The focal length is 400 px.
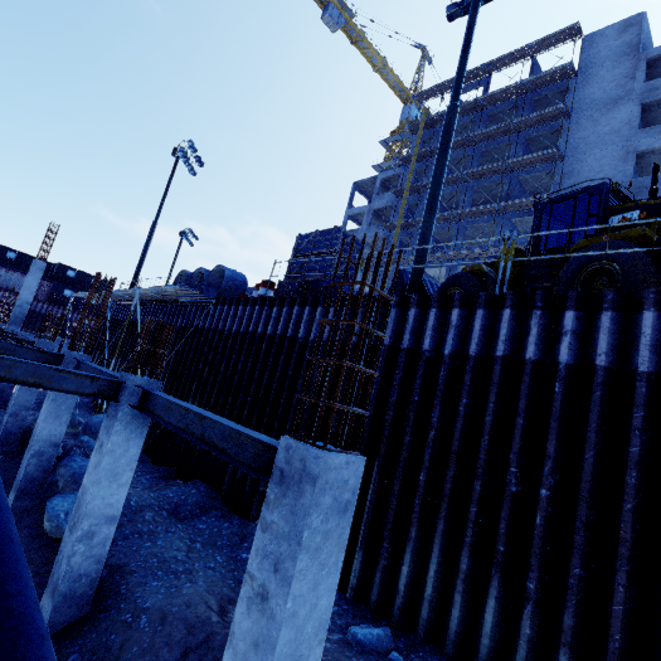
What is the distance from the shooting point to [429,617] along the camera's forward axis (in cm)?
688

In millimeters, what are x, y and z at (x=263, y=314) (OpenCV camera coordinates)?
(-2155, -531, 12751)

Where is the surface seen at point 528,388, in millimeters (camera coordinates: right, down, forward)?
(3260, 953, 6860)

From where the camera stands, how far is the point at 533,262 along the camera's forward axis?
1070 cm

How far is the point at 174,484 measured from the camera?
12.4 metres

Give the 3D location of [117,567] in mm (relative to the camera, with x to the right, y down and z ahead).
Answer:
(-4250, 4704, 7951)

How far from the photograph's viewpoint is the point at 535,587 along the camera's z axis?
602 centimetres

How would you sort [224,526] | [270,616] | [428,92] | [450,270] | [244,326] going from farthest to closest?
[428,92] → [450,270] → [244,326] → [224,526] → [270,616]

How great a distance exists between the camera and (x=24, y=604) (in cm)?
478

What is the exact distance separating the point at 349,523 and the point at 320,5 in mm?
66079

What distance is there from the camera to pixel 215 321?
1477 centimetres

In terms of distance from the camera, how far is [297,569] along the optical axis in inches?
135

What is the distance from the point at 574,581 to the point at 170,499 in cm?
971

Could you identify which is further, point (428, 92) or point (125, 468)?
point (428, 92)

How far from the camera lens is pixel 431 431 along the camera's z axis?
7.78 metres

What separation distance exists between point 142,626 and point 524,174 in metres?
38.9

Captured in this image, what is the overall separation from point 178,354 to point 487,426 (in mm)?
12844

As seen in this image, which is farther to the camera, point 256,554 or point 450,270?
point 450,270

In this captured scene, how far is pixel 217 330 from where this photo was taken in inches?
579

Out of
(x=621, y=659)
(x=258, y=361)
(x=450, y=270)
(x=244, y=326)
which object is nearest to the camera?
(x=621, y=659)

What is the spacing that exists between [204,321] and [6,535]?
997 centimetres

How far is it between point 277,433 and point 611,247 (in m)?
8.78
